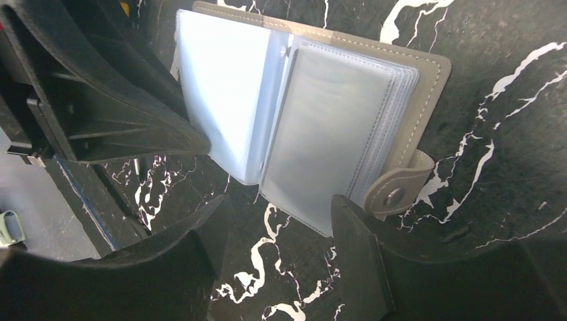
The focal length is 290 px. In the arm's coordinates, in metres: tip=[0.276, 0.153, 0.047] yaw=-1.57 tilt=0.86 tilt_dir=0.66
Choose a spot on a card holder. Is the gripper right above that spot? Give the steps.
Card holder: pixel (311, 98)
Where the gripper would land: (299, 190)
Offset right in the image ≈ 0.008 m
Offset up in the image ≈ 0.051 m
Image right, in the arm's axes = (cos(yaw), sin(yaw)) = (cos(-1.57), sin(-1.57)) = (0.001, -1.000)
Image up, in the arm's axes = (-sin(yaw), cos(yaw)) = (1.000, 0.001)
Move = offset right · image right + offset up · image up = 0.008 · (0.001, -1.000) + 0.051 · (1.000, 0.001) = (0.051, -0.008) m
New position = tip + move = (0.276, 0.153) + (0.051, -0.008) = (0.327, 0.145) m
Length of the move = √(0.051² + (-0.008)²) = 0.052 m
Lined up (within 0.02 m)? 0.052 ≥ 0.02, so no
